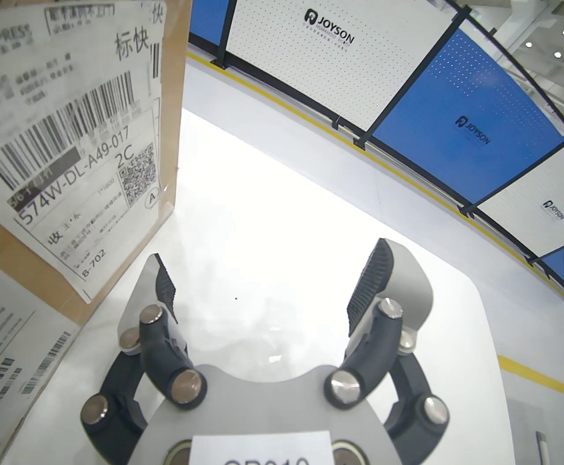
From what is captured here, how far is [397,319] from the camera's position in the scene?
72 mm

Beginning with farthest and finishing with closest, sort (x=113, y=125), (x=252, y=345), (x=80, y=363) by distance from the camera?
(x=252, y=345) > (x=80, y=363) > (x=113, y=125)

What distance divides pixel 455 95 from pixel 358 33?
94.4 centimetres

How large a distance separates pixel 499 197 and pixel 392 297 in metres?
3.14

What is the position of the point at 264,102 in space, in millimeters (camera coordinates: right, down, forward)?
(-101, -1054, 1718)

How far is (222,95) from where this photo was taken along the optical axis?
60.64 inches

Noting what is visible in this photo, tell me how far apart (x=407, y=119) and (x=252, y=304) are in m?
2.32

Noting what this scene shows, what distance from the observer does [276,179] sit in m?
0.28

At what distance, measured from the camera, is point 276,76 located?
184.2 centimetres

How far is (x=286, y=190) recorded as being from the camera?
0.900 ft

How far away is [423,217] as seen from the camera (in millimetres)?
1688

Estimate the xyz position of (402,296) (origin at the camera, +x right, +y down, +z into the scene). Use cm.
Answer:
(4.6, 2.4, 7.8)

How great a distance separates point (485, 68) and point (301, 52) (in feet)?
4.71

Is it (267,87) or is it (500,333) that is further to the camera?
(267,87)

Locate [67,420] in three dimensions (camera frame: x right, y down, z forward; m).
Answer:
(-0.116, 0.104, 0.106)

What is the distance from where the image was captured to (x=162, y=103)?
0.347 ft

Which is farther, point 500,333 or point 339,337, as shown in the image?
point 500,333

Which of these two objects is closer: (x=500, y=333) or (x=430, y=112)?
(x=500, y=333)

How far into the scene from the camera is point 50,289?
0.09 meters

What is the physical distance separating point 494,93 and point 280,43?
1778 mm

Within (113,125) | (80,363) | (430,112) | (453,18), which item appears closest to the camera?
(113,125)

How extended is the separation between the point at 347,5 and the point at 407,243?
1.99 meters

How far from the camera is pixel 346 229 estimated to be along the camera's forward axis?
277 mm
